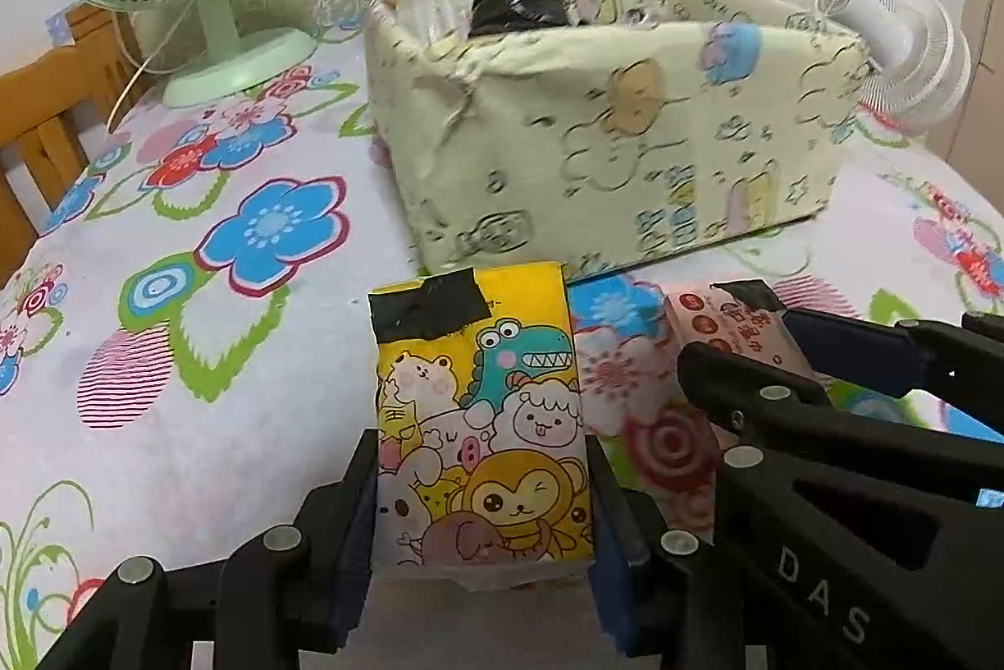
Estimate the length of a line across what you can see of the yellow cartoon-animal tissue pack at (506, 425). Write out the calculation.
Physical size ≈ 4.3 cm
Edges: (380, 434), (581, 420)
Size in the image = sqrt((581 - 380)^2 + (434 - 420)^2) = 201 px
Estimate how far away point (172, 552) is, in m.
0.127
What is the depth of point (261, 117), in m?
0.342
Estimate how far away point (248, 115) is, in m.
0.352
